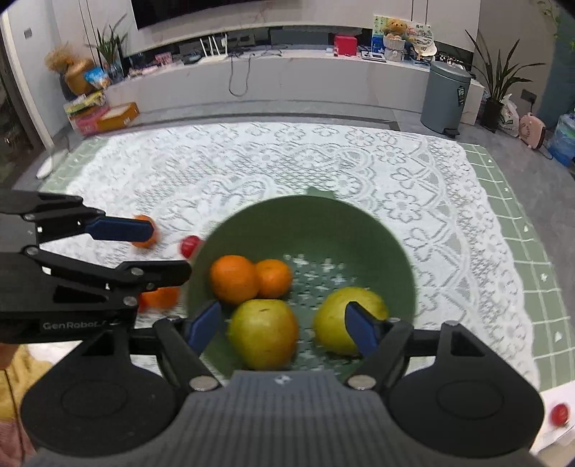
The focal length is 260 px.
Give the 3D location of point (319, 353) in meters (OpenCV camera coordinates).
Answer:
(0.037, 0.113, 0.254)

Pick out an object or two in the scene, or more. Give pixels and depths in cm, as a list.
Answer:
- green colander bowl (304, 222): 29.1 cm
- grey bin (445, 97): 112.3 cm

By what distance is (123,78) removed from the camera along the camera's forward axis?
5.370 ft

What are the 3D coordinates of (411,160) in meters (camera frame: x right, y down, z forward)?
(0.237, -0.150, 0.445)

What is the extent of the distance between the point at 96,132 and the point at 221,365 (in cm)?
234.6

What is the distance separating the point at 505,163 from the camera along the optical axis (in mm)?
1127

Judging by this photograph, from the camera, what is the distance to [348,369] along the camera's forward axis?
0.233 m

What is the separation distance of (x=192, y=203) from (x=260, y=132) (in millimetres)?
226

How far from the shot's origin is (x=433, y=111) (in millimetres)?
1243

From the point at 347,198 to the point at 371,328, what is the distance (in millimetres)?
308

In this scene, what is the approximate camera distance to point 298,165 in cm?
44.7

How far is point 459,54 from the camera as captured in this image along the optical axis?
1.212m

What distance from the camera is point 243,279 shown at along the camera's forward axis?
0.241 metres

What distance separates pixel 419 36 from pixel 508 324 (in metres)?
1.805

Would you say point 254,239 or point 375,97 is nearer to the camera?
point 254,239

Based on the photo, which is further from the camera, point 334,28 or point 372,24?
point 334,28

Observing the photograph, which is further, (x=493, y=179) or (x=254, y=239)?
(x=493, y=179)

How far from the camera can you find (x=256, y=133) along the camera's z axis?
53.0 cm
